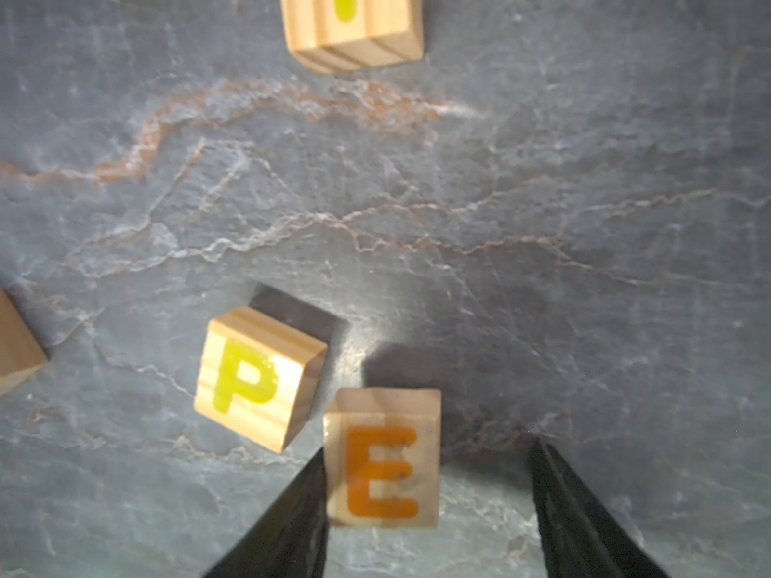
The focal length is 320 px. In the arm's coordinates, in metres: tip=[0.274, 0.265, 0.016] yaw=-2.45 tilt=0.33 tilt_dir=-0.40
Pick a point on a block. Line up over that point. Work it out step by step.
Block: pixel (380, 424)
Going straight down, the gripper lands at: (433, 467)
Offset right in the image ~ -0.011 m
Offset up in the image ~ 0.021 m
Image right, in the arm's axes = (cos(yaw), sin(yaw)) = (cos(-2.45), sin(-2.45)) = (-0.770, -0.638)
Image up, in the arm's axes = (-sin(yaw), cos(yaw)) = (0.638, -0.770)
Move = offset right * image right + offset up * image up = -0.011 * (-0.770, -0.638) + 0.021 * (0.638, -0.770) = (0.022, -0.009) m
Goal = tip + move = (0.274, 0.265) + (0.022, -0.009) = (0.296, 0.256) m
Distance to move = sqrt(0.022**2 + (-0.009)**2) = 0.024 m
Already lined up (within 0.02 m)? 0.024 >= 0.02, so no
